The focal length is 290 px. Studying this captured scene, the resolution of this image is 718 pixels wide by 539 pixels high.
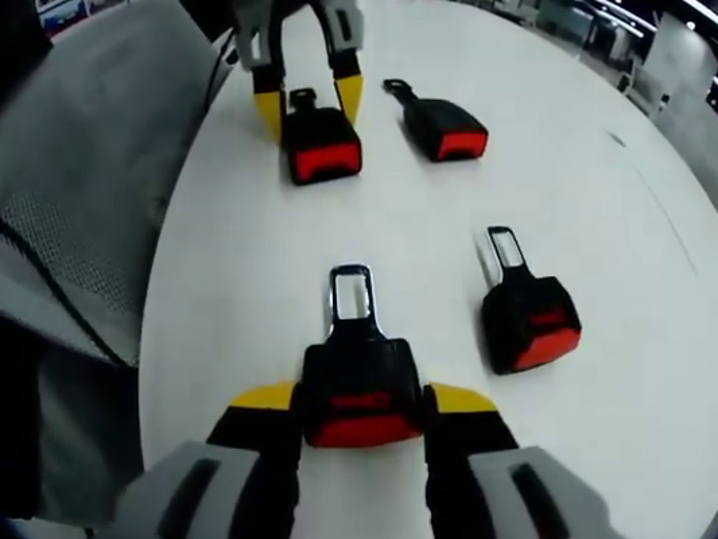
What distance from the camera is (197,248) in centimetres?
16.2

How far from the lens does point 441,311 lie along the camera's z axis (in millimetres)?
148

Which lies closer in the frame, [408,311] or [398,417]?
[398,417]

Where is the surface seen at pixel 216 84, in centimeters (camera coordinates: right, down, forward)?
(-19.5, -25.4, 29.4)

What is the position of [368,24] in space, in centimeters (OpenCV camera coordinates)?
(2.6, -54.9, 46.7)

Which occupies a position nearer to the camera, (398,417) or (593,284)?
(398,417)

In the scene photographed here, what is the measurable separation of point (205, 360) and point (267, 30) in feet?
0.726

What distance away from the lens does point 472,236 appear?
17.3 centimetres

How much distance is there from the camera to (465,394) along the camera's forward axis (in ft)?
0.308

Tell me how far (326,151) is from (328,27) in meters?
0.101

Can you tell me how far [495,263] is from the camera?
164 mm

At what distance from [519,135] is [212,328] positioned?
0.320m

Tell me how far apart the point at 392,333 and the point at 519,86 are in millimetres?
429

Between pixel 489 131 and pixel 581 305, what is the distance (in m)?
0.185

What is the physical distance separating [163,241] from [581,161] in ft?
1.345

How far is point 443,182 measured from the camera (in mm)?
196

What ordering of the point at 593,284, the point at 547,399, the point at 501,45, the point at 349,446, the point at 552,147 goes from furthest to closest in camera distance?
the point at 501,45, the point at 552,147, the point at 593,284, the point at 547,399, the point at 349,446

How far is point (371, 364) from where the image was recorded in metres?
0.115

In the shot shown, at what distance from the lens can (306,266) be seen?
6.24 inches

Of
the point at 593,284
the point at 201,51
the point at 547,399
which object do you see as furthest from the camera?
the point at 201,51

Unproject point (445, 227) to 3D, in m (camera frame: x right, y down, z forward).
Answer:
(0.055, -0.027, 0.176)

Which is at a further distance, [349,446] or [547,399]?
[547,399]

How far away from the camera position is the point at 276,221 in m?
0.174
